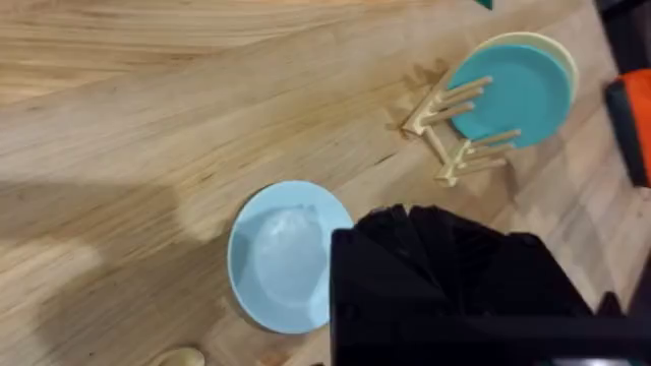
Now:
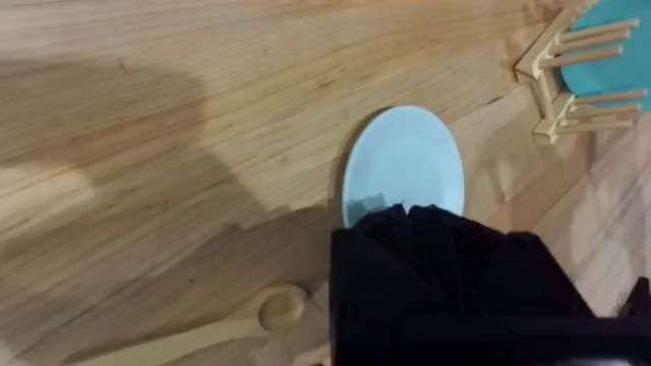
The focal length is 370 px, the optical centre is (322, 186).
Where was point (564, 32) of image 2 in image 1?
[444, 90]
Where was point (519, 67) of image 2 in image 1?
[405, 127]
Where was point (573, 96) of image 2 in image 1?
[468, 140]
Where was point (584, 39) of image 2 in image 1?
[456, 96]
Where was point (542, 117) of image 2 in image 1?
[442, 163]
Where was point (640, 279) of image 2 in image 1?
[606, 293]
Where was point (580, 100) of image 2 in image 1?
[474, 143]
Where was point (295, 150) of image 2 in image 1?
[181, 235]
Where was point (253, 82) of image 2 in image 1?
[137, 189]
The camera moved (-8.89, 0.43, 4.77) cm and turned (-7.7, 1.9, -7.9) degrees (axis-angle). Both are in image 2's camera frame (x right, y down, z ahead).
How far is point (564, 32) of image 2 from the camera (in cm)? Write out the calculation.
In image 1: (444, 90)
Lens distortion: small
Without the rotation = (444, 90) rotated by (7.7, -1.9, 7.9) degrees = (451, 54)
Shift in x = 451 - 564 = -113 px
Pixels from centre = 451 - 322 = 129 px
Depth = (focal length * move right - pixels from centre * move ahead) / shift = (370 * (-8.89) - 129 * 4.77) / (-113) = (-3289.3 - 615.33) / (-113) = -3904.63 / (-113) = 34.6 cm
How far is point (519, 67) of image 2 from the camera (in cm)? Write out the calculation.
In image 1: (405, 127)
Lens distortion: small
Without the rotation = (405, 127) rotated by (7.7, -1.9, 7.9) degrees = (405, 87)
Shift in x = 405 - 519 = -114 px
Pixels from centre = 405 - 322 = 83 px
Depth = (focal length * move right - pixels from centre * move ahead) / shift = (370 * (-8.89) - 83 * 4.77) / (-114) = (-3289.3 - 395.91) / (-114) = -3685.21 / (-114) = 32.3 cm
